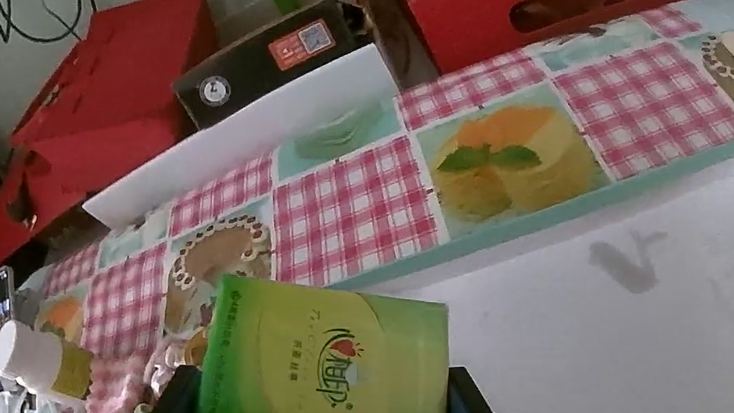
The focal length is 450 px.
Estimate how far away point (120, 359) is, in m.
0.38
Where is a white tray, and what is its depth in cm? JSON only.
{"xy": [637, 361], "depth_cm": 17.7}
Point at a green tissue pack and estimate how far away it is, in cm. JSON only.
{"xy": [324, 375], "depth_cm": 10.6}
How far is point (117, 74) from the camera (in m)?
0.48
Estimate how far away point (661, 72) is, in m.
0.24
